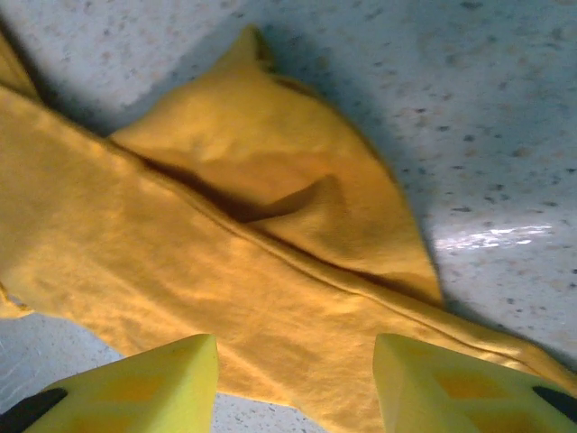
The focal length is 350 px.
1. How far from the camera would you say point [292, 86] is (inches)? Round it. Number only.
4
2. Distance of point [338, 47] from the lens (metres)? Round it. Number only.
0.10
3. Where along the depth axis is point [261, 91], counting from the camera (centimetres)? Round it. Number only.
10
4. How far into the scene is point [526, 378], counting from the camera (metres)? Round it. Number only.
0.07
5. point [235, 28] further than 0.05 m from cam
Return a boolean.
true
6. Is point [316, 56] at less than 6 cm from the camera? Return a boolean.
false
